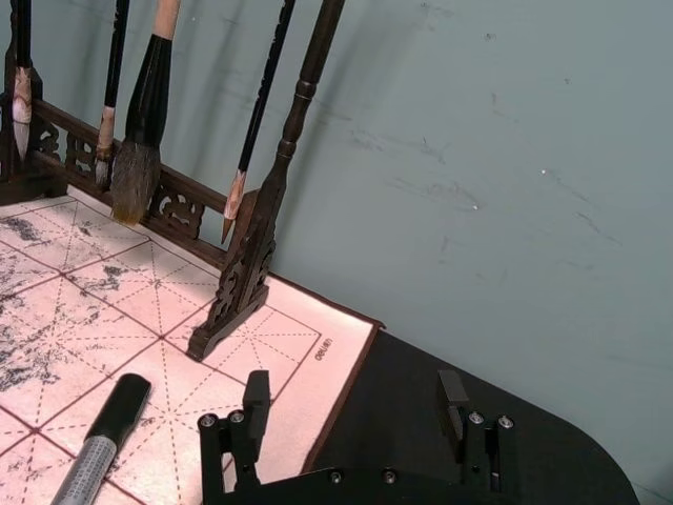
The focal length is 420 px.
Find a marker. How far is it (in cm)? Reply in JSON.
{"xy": [118, 418], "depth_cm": 23.3}
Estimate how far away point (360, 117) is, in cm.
37.8
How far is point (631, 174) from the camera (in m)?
0.331
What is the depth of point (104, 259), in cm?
37.2
